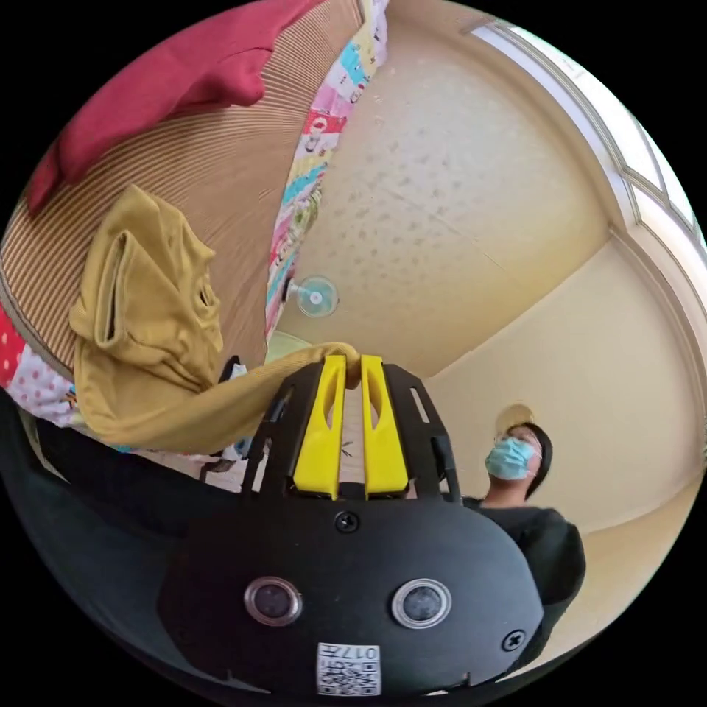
1. Report the depth value at the spot at (291, 342).
3.61 m
2. Report the depth value at the spot at (426, 270).
2.34 m
3. Report the depth value at the spot at (496, 205).
1.46 m
